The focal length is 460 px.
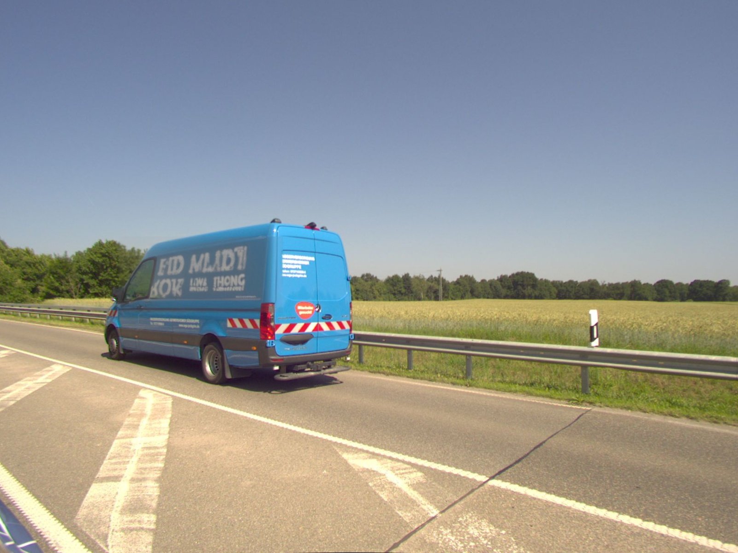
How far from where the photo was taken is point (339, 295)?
22.3 feet

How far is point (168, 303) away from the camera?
27.6ft

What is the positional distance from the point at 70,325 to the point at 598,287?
35.2ft

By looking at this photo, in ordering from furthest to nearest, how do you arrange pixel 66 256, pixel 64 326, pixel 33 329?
pixel 66 256 → pixel 64 326 → pixel 33 329

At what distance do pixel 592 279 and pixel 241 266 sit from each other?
5.42 metres

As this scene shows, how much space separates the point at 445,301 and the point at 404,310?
8.54 metres

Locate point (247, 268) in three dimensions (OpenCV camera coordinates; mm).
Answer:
(-1866, -110, 6991)

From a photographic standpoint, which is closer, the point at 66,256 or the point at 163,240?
the point at 163,240

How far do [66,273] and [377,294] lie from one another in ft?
239

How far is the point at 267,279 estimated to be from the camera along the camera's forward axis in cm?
665

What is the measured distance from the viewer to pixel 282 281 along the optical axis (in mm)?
6439

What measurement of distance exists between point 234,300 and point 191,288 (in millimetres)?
1043

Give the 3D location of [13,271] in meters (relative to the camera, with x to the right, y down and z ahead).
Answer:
(-45.63, -0.66, 57.57)

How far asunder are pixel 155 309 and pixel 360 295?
442 cm

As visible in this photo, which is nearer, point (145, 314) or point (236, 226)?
point (236, 226)

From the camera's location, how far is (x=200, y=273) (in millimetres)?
7864

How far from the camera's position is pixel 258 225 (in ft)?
22.9

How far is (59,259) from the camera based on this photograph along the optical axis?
64304mm

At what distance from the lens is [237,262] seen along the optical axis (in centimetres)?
714

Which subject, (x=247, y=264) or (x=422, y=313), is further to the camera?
(x=422, y=313)

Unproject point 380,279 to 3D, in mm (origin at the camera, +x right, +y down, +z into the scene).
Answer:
(184, 47, 7440)

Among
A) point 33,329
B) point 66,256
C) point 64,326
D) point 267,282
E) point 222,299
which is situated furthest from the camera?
point 66,256

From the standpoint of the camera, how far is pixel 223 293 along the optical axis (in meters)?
7.28
